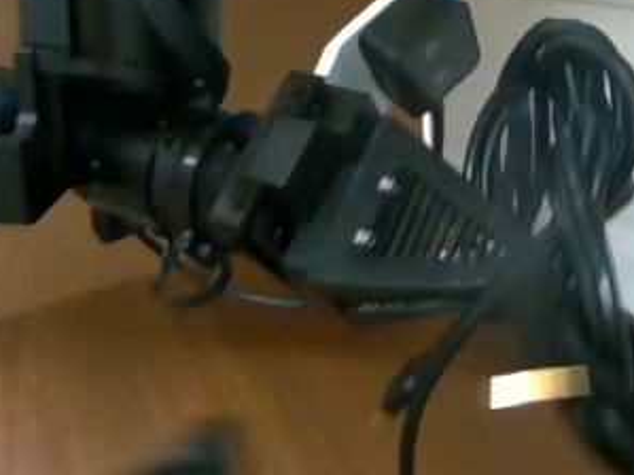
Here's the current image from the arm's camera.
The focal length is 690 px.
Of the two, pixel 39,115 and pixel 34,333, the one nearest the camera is pixel 39,115.
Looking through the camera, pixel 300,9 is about 99.5 centimetres away.
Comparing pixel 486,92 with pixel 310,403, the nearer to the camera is pixel 310,403.
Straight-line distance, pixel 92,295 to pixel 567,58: 91.2 centimetres.
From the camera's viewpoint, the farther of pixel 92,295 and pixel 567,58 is pixel 92,295.
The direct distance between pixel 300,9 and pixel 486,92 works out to 29.2 centimetres.
